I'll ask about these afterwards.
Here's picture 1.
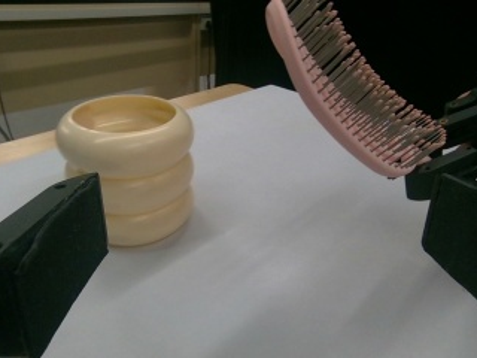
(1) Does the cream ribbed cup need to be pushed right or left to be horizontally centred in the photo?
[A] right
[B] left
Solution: [A]
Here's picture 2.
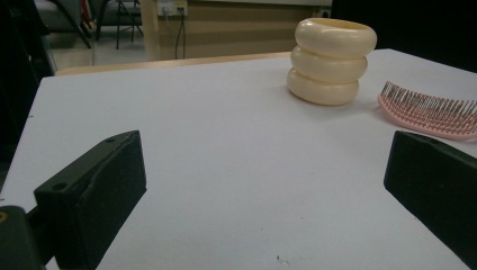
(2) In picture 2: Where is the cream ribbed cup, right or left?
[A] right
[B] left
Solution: [A]
